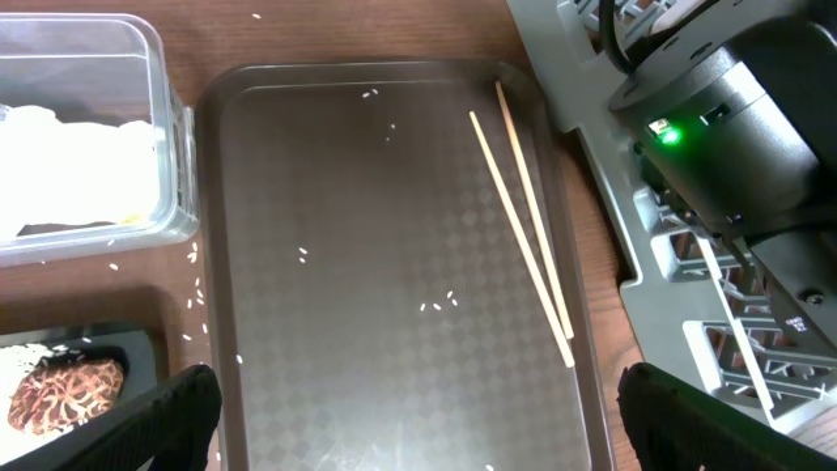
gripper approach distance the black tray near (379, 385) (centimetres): 17.5
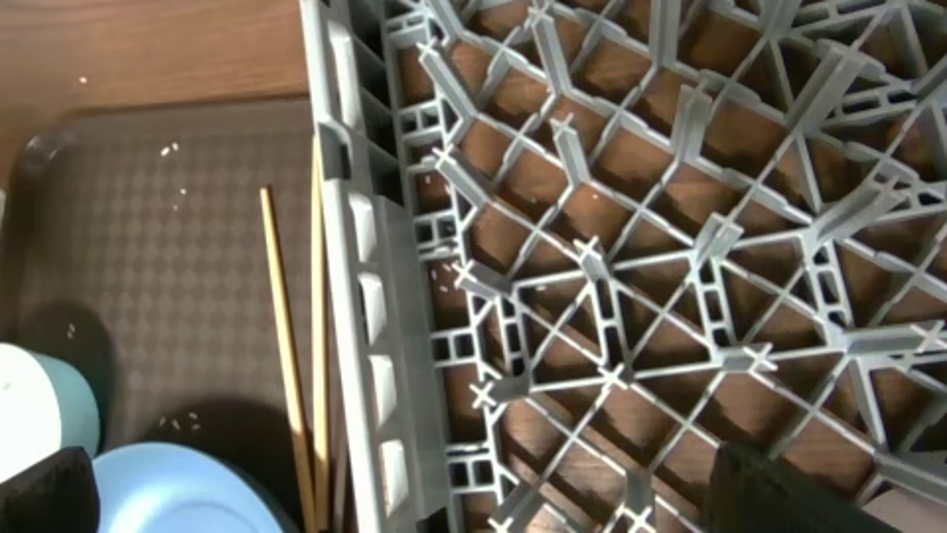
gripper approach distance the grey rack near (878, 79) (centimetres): 23.6
